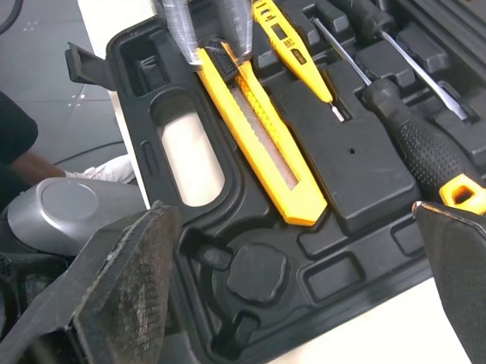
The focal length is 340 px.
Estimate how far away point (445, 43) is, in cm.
18.3
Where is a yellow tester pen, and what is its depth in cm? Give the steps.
Position in the image: (288, 39)
Edge pixels: (280, 58), (302, 41)
Apparent size = √((302 − 280)² + (58 − 41)²) = 28 px
Real size ≈ 1.7 cm
Depth = focal length × real size / apparent size = 340 × 1.7 / 28 = 20.6 cm
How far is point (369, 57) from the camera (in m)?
0.20
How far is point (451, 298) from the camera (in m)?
0.08
